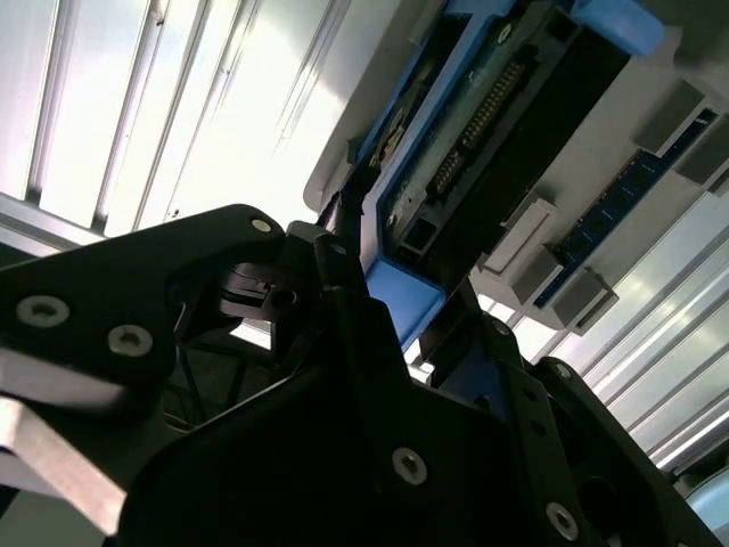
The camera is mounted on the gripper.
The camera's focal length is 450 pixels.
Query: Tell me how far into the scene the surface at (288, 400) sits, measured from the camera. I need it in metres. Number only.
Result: 0.075
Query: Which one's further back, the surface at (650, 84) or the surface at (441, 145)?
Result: surface at (650, 84)
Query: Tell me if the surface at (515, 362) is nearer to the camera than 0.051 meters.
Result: No.
